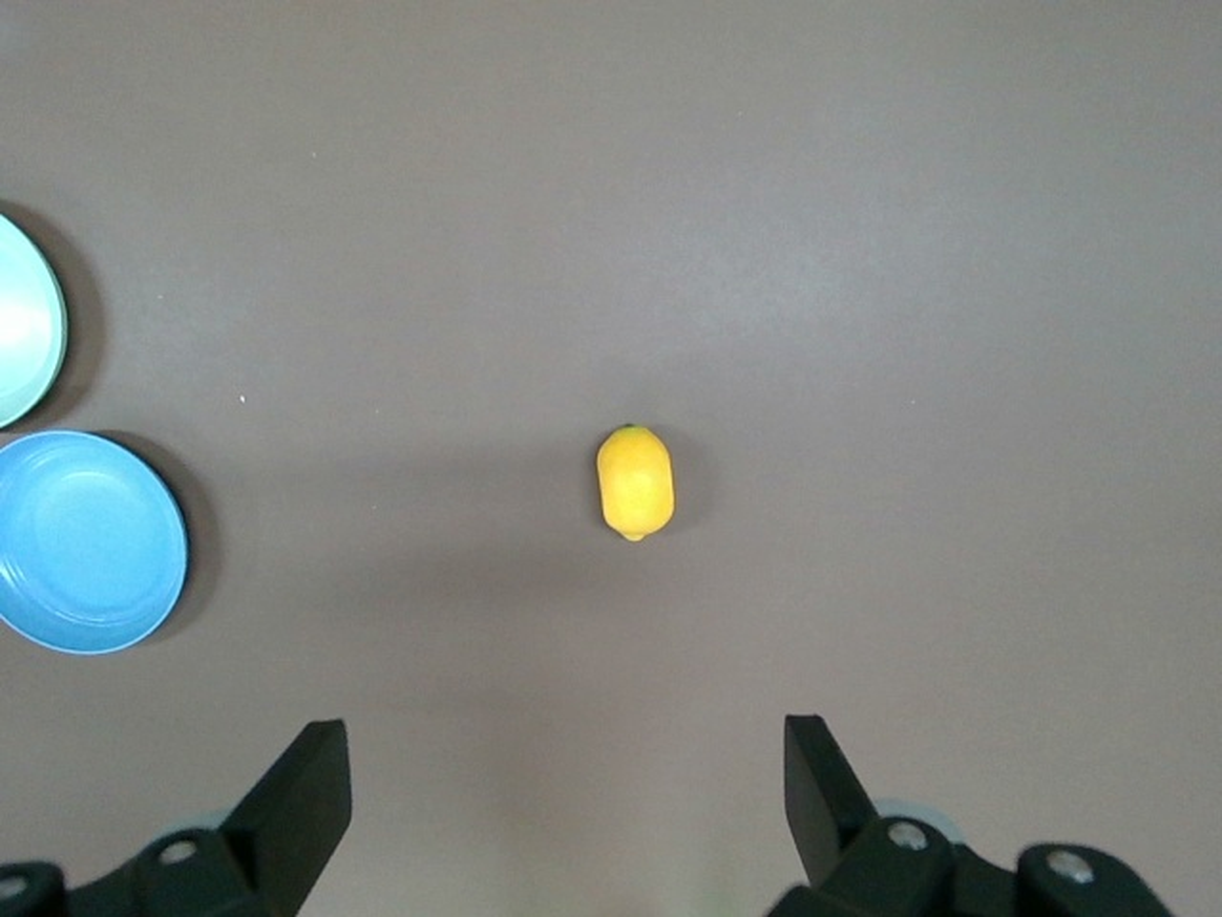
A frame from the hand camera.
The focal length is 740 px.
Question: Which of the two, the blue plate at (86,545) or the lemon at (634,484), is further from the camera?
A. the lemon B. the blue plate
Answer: B. the blue plate

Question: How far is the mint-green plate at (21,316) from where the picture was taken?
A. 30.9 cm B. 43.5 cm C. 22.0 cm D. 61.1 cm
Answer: D. 61.1 cm

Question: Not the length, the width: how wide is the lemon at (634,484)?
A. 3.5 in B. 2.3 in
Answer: B. 2.3 in

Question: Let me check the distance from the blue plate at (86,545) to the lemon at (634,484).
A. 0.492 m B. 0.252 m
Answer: A. 0.492 m

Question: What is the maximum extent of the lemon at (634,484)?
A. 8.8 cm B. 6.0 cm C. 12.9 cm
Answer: A. 8.8 cm

